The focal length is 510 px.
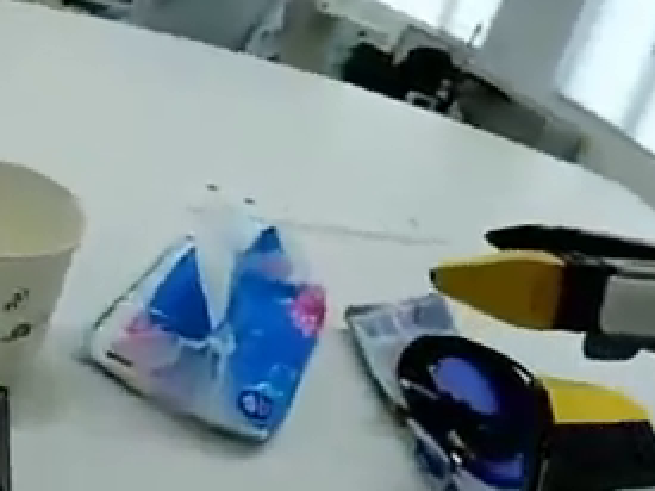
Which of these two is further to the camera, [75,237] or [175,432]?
[175,432]

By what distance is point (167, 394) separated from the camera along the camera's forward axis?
0.694 ft

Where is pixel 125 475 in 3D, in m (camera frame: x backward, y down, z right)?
(-0.184, 0.099, -0.080)

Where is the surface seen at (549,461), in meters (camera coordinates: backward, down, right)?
(-0.083, 0.041, 0.043)

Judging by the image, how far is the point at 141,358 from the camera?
212 millimetres

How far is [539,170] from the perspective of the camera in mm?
1145

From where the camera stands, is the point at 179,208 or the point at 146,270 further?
the point at 179,208

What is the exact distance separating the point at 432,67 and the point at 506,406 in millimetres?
2478

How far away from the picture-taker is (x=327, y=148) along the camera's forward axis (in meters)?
0.628

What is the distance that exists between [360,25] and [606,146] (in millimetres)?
1654

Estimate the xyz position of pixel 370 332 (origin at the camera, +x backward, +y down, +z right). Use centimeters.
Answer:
(-32.2, 5.6, 2.8)

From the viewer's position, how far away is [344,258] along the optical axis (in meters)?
0.414

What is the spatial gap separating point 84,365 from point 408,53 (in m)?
2.592

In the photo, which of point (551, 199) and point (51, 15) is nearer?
point (51, 15)

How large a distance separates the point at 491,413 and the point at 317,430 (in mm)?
113

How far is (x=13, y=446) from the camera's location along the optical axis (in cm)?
16.6

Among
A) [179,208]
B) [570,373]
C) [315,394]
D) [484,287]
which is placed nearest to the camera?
[484,287]

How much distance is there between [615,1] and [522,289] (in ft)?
9.666

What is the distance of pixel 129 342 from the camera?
21.4cm

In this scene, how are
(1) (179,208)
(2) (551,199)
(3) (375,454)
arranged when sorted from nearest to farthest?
(3) (375,454) < (1) (179,208) < (2) (551,199)

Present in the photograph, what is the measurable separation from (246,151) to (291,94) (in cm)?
31.1

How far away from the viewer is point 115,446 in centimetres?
19.3

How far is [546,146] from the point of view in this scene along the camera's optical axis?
95.28 inches
